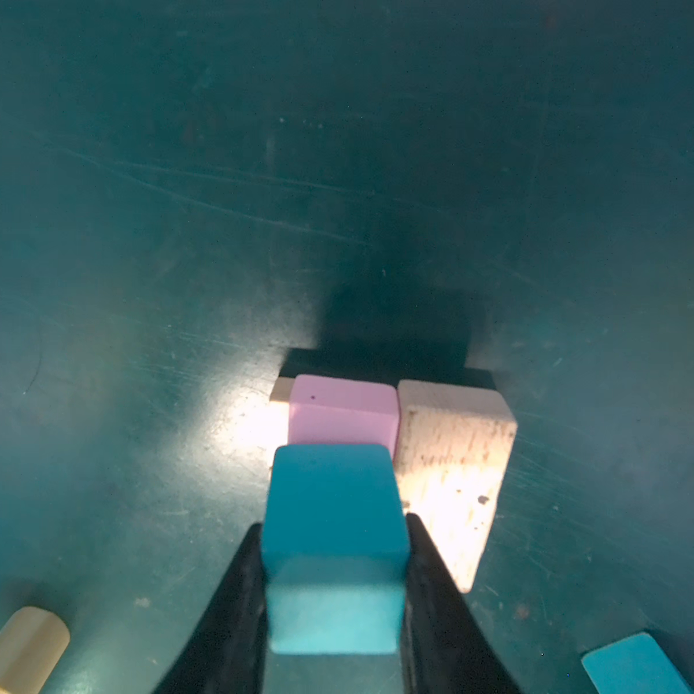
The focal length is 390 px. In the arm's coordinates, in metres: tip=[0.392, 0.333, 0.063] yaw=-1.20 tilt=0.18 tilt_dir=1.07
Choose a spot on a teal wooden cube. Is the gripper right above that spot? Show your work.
Teal wooden cube: pixel (335, 576)
Where the gripper would land: (316, 542)
Offset right in the image ≈ 0.005 m
Offset up in the image ≈ 0.009 m, ignoring height (the point only appears below the landing spot because of the viewpoint)
Image right, in the arm's axes = (cos(yaw), sin(yaw)) = (cos(-1.20), sin(-1.20)) = (0.362, -0.932)
Image up, in the arm's axes = (-sin(yaw), cos(yaw)) = (0.932, 0.362)
Move = offset right * image right + offset up * image up = 0.005 * (0.362, -0.932) + 0.009 * (0.932, 0.362) = (0.010, -0.001) m
Target = tip + move = (0.392, 0.333) + (0.010, -0.001) = (0.402, 0.332) m
Length of the move = sqrt(0.010^2 + (-0.001)^2) = 0.010 m
Lined up (within 0.02 m)? 0.010 < 0.02, so yes
